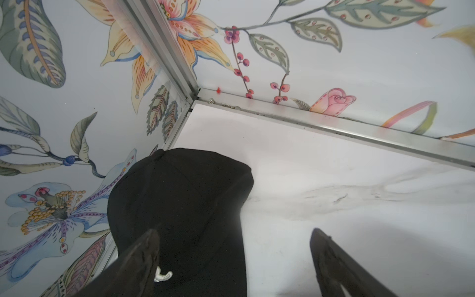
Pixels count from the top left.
The remaining forward travel before the fingers are even with the black cap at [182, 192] is 2.5 inches.
